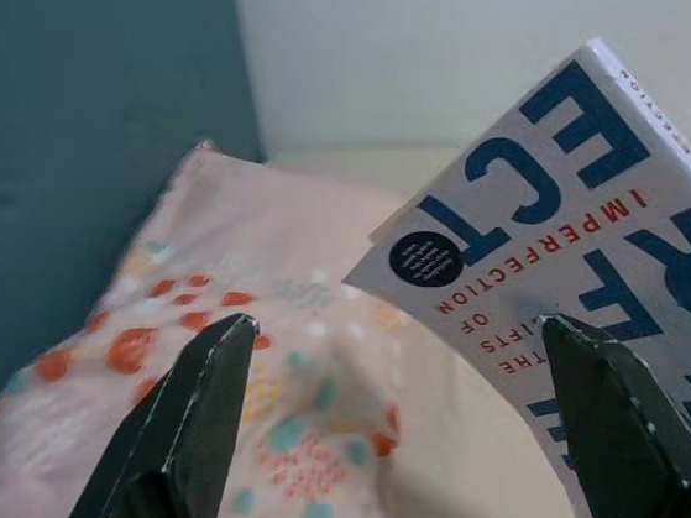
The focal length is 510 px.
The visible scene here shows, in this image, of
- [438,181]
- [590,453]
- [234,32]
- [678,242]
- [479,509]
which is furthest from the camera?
[234,32]

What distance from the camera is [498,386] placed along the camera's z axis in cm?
26.7

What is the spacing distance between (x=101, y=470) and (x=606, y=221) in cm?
18.0

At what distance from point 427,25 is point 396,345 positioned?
2.108 ft

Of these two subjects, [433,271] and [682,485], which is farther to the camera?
[433,271]

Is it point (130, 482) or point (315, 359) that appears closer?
point (130, 482)

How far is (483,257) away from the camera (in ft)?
0.747

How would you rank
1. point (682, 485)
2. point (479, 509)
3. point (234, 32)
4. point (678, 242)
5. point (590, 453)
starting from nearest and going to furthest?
point (682, 485)
point (590, 453)
point (678, 242)
point (479, 509)
point (234, 32)

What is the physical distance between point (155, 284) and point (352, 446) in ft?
0.837

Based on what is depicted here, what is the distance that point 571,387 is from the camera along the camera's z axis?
0.323ft

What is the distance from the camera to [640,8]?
2.762ft

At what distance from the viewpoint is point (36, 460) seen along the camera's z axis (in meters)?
0.377

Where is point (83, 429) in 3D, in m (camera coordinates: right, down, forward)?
(-0.197, 0.128, 0.389)

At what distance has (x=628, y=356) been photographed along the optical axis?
0.284ft

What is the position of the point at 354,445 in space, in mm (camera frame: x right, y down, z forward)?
(7, 149, 406)

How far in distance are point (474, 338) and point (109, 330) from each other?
320 millimetres

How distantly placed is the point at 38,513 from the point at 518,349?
1.128 feet

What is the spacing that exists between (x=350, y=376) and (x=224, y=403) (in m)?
0.365

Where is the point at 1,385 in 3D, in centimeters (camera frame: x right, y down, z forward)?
(-30.5, 11.2, 46.2)

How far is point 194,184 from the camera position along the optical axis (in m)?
0.705

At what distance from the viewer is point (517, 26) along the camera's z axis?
2.900 ft

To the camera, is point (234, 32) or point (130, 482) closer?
point (130, 482)

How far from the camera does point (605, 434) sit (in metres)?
0.084
